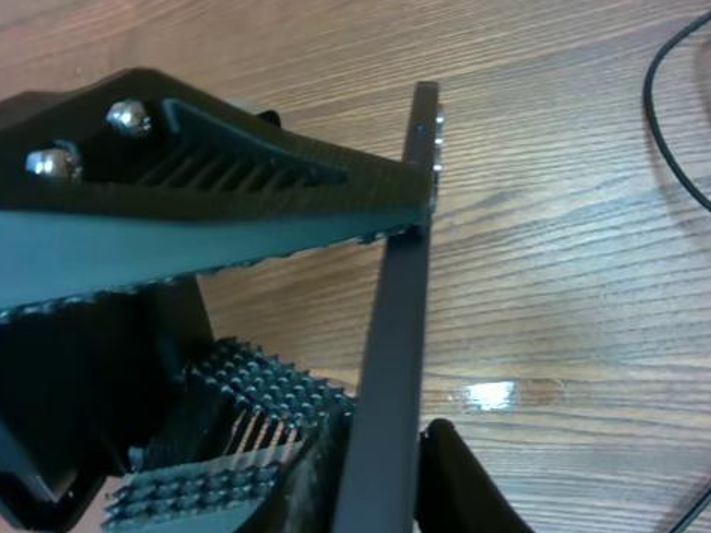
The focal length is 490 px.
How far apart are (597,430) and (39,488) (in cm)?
29.4

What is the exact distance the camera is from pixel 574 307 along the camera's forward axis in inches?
12.20

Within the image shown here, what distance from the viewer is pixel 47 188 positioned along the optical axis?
0.243ft

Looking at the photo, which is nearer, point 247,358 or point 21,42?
point 247,358

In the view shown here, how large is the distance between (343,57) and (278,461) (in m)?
0.342

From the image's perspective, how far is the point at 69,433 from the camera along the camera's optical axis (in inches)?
4.85

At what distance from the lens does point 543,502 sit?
12.09 inches

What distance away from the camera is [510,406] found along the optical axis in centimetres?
32.0

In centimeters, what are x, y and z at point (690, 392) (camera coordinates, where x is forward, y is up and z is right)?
(28.0, -7.7, 20.5)

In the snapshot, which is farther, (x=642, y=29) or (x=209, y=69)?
(x=209, y=69)

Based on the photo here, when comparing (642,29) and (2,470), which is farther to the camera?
(642,29)

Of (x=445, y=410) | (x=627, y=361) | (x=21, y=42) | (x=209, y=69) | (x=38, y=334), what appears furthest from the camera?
(x=21, y=42)

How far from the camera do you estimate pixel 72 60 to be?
0.514m

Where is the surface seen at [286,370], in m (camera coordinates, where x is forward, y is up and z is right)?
(0.160, -0.033, -0.022)

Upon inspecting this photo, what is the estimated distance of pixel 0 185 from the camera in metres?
0.073

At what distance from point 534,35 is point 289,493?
36.1 centimetres

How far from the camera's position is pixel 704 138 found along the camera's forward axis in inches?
11.36

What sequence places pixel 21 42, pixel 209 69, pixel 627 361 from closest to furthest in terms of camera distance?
1. pixel 627 361
2. pixel 209 69
3. pixel 21 42

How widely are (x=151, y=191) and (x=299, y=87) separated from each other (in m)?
0.358

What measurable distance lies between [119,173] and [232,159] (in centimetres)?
2.0

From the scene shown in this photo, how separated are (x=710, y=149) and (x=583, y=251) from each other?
0.099 metres

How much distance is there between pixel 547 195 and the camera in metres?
0.323

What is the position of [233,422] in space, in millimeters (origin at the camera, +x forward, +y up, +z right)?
(150, -47, -36)
